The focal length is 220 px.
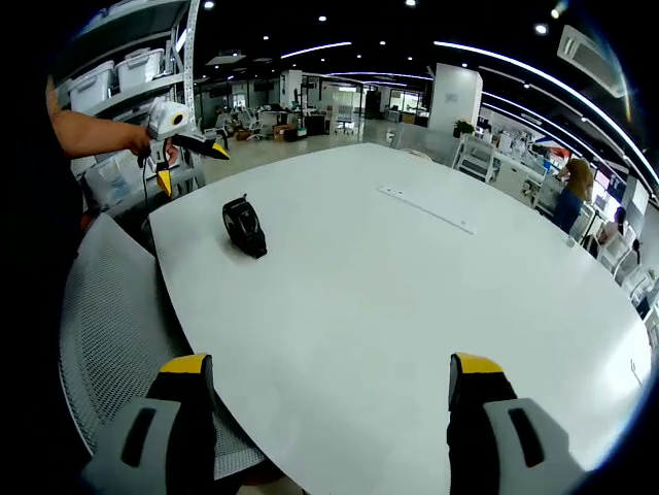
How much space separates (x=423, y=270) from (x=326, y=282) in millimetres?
173

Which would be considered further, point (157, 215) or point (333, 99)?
point (333, 99)

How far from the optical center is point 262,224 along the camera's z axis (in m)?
0.450

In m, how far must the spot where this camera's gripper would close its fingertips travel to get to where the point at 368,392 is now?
0.130

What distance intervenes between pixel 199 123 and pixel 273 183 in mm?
5511

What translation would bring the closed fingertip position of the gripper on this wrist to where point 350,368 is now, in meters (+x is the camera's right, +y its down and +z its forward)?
(0.017, 0.072, 0.107)

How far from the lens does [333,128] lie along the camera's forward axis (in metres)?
4.611

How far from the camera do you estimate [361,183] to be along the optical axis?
648 millimetres

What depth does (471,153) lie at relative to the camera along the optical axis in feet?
7.072

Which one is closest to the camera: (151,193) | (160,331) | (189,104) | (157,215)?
(160,331)

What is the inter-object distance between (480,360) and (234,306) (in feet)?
0.989

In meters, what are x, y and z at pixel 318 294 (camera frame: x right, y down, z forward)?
(-0.021, 0.058, 0.317)

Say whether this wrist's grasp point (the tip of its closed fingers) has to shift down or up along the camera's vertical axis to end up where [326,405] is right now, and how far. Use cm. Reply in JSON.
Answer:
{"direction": "down", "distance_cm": 10.2}

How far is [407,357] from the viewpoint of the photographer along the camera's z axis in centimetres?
24.2

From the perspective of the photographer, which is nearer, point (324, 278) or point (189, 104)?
point (324, 278)

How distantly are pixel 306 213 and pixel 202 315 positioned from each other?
31.3 cm

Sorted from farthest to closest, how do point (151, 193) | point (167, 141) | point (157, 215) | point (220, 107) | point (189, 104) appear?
point (220, 107) > point (151, 193) > point (189, 104) > point (157, 215) > point (167, 141)

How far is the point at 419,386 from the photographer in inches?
8.33

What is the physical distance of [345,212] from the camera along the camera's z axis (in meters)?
0.499

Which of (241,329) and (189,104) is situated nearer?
(241,329)

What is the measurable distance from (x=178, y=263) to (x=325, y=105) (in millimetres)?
6011

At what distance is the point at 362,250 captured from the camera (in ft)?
1.306

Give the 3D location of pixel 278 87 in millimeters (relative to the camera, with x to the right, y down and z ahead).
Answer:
(-1552, -4770, 4695)

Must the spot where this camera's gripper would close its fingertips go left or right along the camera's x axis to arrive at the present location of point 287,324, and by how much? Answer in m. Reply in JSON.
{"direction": "left", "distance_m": 0.064}

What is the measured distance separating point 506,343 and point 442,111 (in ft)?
19.805

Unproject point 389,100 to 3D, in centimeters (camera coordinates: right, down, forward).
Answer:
(157.2, -428.9, 479.3)

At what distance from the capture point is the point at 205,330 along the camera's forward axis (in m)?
0.253
